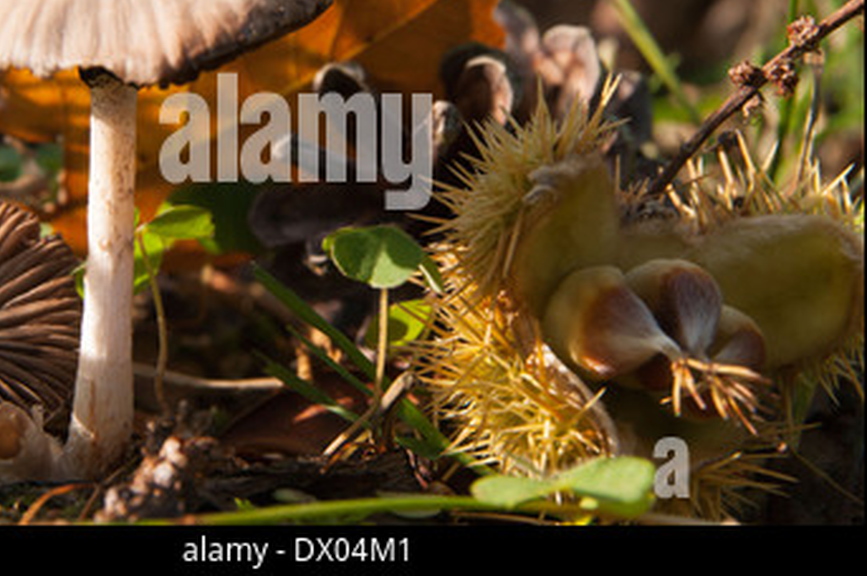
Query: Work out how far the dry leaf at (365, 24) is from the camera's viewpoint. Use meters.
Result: Close to 0.283 meters.
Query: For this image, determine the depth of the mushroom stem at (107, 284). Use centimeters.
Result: The camera is 24.4 centimeters from the mushroom stem at (107, 284).
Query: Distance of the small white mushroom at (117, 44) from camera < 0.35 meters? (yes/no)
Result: Yes
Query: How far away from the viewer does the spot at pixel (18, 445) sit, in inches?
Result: The spot at pixel (18, 445) sits about 9.5 inches away.
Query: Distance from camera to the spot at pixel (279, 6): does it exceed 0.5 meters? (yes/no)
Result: No
